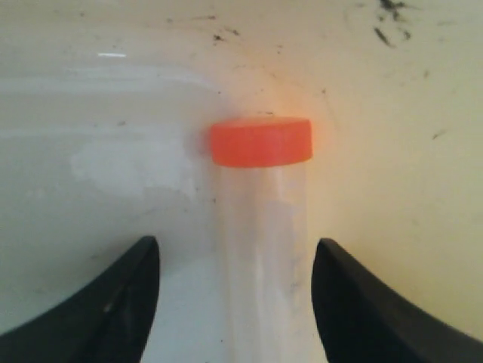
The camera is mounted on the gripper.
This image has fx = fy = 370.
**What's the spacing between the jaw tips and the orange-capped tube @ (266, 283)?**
I estimate 2.6cm.

